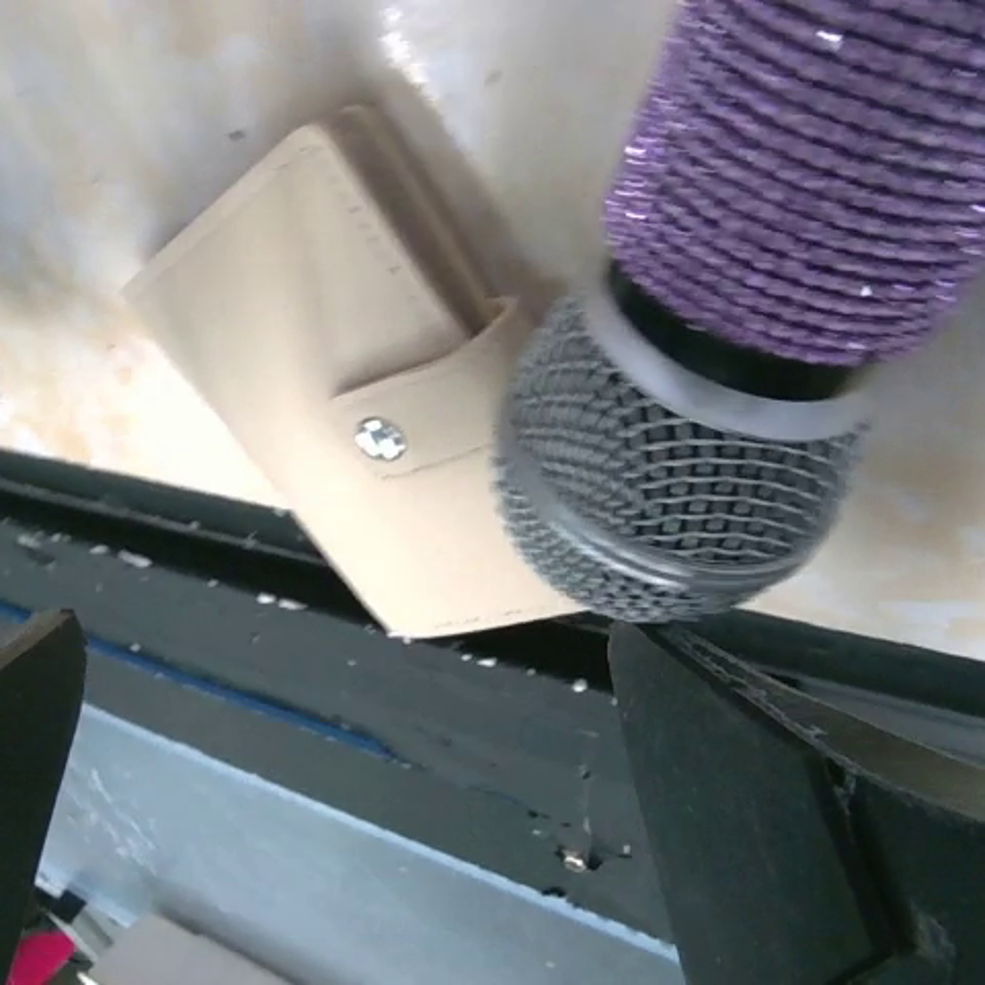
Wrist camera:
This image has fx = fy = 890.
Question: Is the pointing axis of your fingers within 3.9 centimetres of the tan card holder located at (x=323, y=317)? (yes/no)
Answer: Yes

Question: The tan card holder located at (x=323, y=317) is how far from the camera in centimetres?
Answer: 16 centimetres

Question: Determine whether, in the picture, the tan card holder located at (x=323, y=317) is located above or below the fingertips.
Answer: Above

